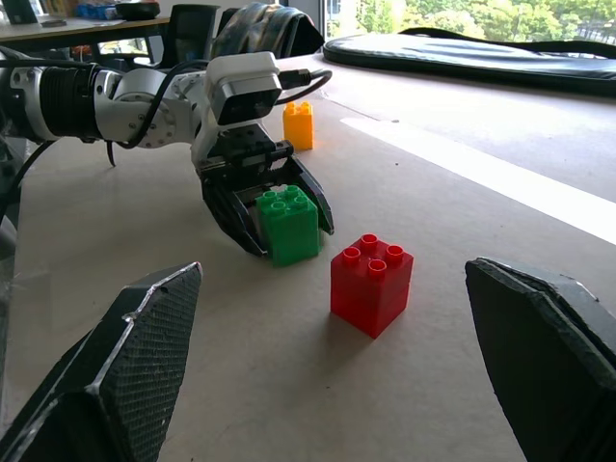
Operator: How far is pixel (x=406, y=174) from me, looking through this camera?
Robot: 36 centimeters or so.
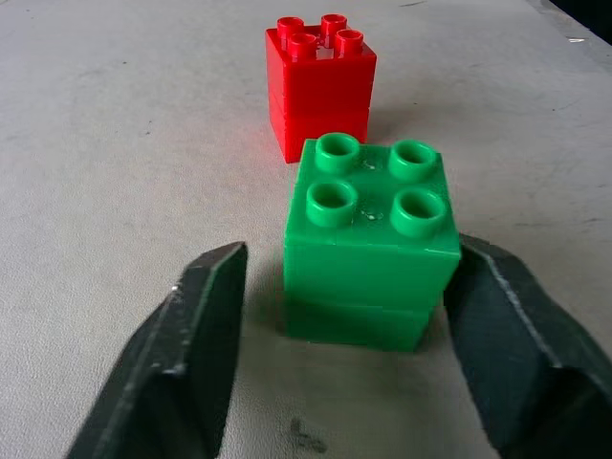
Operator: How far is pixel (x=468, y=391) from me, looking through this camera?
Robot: 8 centimeters or so.
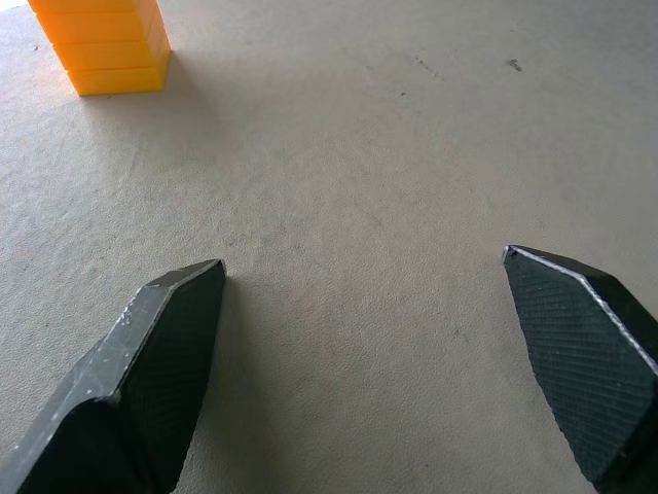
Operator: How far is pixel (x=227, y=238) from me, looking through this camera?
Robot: 11 centimeters or so.
